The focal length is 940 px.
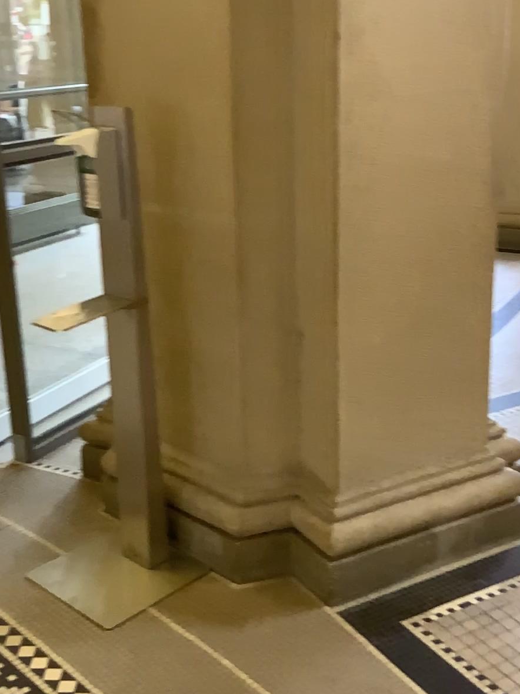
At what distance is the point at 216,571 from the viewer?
108 inches

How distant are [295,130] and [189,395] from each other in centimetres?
85

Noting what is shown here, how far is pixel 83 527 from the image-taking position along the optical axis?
9.95 feet

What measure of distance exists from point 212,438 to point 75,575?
0.57 meters

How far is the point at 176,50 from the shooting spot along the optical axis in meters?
2.47

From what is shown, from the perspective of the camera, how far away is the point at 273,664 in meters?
2.37

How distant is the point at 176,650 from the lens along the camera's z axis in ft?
7.95

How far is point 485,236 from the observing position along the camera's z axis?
2.67 metres

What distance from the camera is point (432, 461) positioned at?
2784 millimetres

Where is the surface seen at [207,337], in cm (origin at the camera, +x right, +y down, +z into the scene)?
(-15, -3, 265)

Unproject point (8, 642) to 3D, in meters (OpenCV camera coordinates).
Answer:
(-0.66, 0.78, 2.45)

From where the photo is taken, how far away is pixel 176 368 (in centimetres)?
282

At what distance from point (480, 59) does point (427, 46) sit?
184 mm

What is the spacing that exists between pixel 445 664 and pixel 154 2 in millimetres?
1867

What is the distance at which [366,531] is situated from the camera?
8.66 feet

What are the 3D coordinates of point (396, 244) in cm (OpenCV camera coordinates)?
(36, -27, 250)

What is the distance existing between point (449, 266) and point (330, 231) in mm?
413
